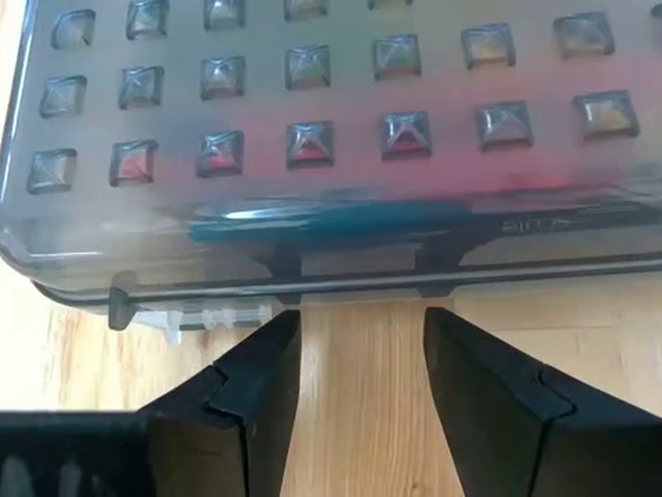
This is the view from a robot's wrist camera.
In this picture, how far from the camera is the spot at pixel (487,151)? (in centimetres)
7.7 cm
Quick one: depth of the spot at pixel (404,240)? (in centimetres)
8.1 cm
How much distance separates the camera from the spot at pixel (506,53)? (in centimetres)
8.3 cm
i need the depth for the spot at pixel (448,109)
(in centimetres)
8.0 cm
